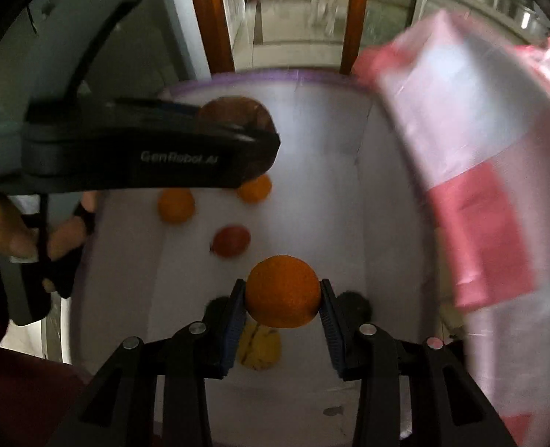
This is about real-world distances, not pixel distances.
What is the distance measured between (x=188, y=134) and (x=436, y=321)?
14.8 centimetres

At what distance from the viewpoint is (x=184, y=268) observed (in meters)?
0.235

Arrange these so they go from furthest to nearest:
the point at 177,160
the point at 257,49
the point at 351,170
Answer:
the point at 257,49 → the point at 351,170 → the point at 177,160

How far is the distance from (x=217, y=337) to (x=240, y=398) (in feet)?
0.547

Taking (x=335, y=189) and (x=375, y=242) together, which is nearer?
(x=375, y=242)

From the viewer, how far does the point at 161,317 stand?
0.213m

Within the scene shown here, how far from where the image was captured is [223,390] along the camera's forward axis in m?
0.179

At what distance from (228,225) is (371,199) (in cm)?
16.2

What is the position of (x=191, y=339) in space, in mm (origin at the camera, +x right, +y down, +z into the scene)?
(-29, 40, 68)

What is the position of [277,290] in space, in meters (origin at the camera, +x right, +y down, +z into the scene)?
(0.001, 0.029, 0.097)

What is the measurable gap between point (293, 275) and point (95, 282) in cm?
16.8

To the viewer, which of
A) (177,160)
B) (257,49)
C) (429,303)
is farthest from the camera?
(257,49)

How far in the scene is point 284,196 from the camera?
0.266 metres

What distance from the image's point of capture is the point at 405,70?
7.6 cm

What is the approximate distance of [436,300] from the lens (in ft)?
0.337

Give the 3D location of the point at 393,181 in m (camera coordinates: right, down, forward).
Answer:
(0.105, -0.038, 0.179)

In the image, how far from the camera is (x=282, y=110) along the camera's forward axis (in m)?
0.242

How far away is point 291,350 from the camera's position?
194 millimetres

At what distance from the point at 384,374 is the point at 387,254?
149 millimetres

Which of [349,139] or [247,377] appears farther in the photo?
[349,139]

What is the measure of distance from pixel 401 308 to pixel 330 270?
0.093 metres

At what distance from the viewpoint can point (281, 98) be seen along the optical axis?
229mm

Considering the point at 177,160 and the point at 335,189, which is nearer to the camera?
the point at 177,160
